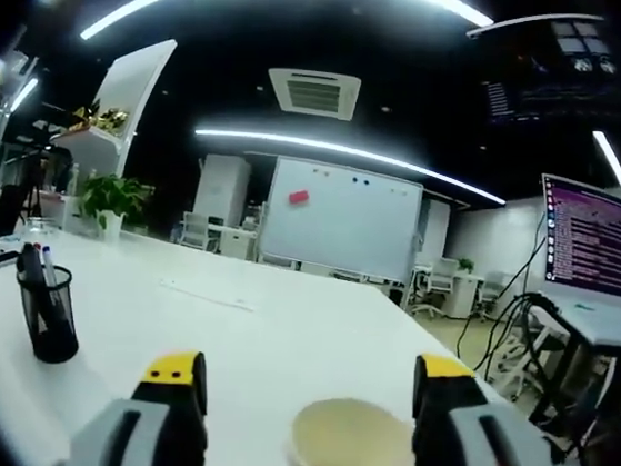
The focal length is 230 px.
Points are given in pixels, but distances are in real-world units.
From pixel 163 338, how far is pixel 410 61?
102.08 inches

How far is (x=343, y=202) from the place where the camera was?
51.91 inches

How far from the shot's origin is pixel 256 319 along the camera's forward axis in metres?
0.452

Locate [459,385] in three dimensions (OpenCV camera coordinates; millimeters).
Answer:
(58, 58, 62)

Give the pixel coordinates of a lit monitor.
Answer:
(599,239)

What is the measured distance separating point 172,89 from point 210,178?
3.056 m

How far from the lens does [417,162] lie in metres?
4.034

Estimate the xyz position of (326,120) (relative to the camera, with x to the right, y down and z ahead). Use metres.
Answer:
(0.237, -1.744, 3.336)

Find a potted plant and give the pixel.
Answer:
[111, 198]

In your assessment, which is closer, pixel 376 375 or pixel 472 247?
pixel 376 375

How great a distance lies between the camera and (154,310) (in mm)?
356

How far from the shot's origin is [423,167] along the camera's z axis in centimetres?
407.1

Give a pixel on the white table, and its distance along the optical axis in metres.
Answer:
(280, 334), 0.409 metres

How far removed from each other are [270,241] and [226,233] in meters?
2.100

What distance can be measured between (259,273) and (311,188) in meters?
0.622

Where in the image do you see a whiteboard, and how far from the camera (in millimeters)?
[338,217], 1319 millimeters

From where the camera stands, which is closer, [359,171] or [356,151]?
[359,171]

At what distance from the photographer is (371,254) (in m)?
1.302

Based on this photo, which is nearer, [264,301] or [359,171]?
[264,301]

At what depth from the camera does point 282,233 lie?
134.0cm

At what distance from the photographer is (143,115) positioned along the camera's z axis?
3.200 m
